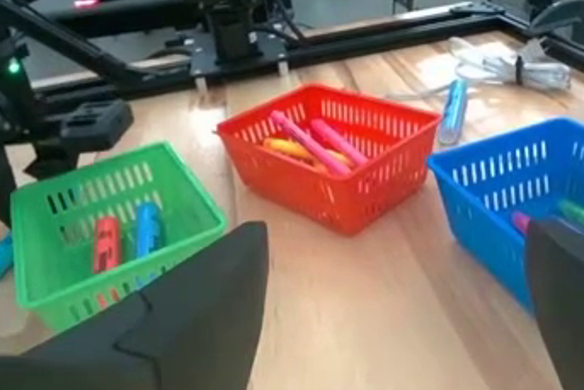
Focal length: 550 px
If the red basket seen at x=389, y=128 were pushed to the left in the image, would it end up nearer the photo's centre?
yes
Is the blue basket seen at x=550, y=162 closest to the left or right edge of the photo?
right
